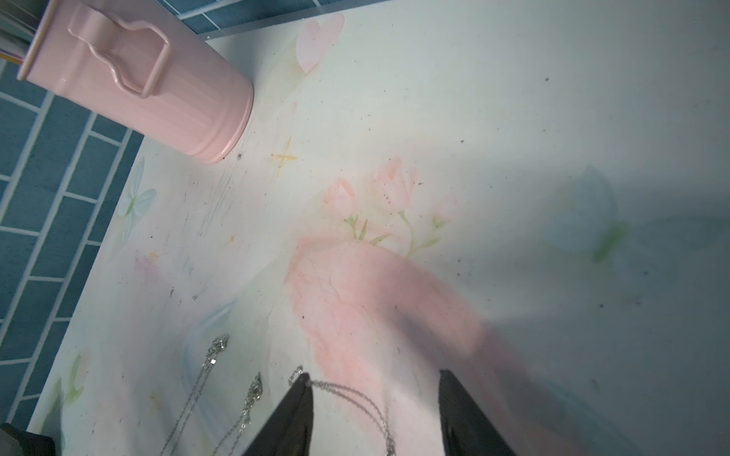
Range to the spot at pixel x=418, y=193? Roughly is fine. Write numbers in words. fourteen centimetres
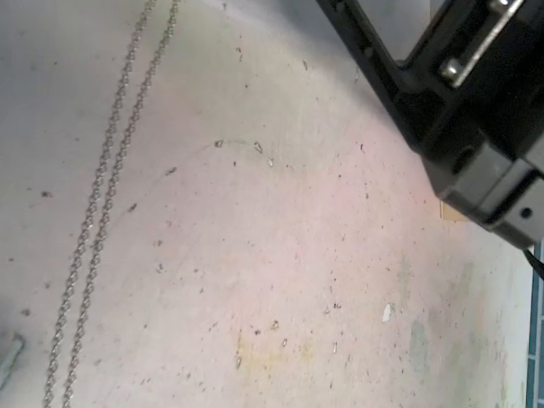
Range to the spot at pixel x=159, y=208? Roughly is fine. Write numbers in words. fifteen centimetres
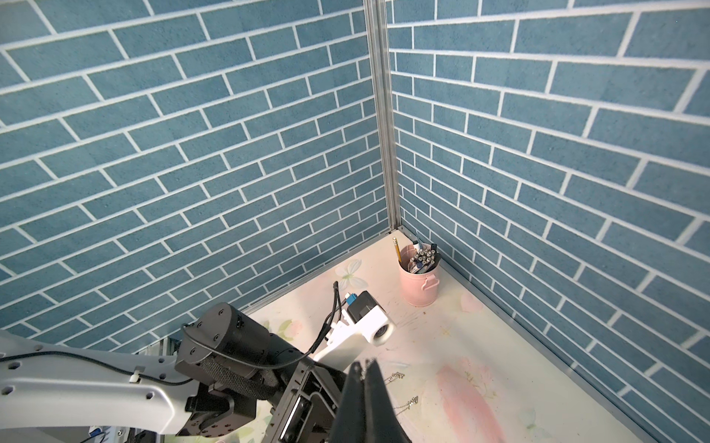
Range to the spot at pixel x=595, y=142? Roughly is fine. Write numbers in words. thirty-one centimetres
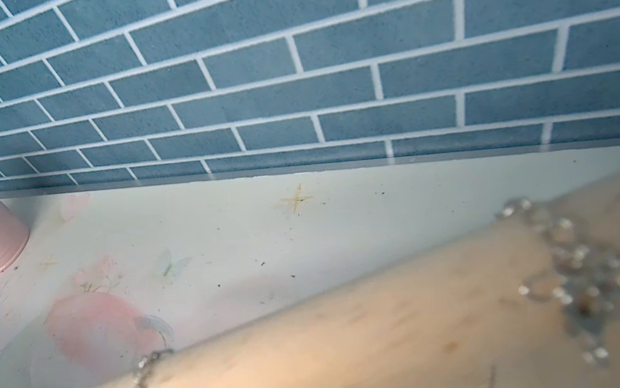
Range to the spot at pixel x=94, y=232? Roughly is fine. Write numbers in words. fifty centimetres
